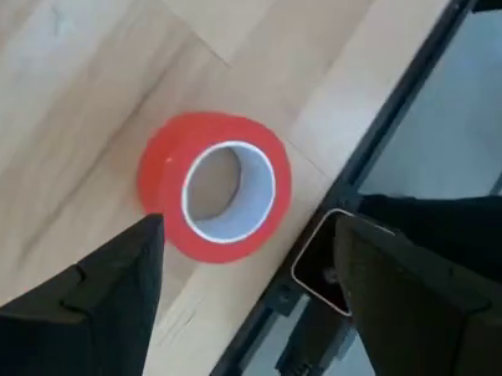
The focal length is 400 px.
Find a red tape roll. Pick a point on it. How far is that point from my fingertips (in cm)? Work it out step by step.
Where the fingertips would meet: pixel (246, 227), depth ≈ 11.0 cm
Red tape roll: pixel (219, 240), depth ≈ 15.7 cm
Ahead = object depth - fingertip depth = 15.7 - 11.0 = 4.7 cm
Right of the fingertips ≈ -0.6 cm
Down from the fingertips ≈ 1.3 cm
Straight-line distance = √(ahead² + right² + down²) = √(4.7² + (-0.6)² + 1.3²) = 4.9 cm
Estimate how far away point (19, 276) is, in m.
0.147
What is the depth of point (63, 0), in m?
0.138
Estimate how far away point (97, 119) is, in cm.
15.0
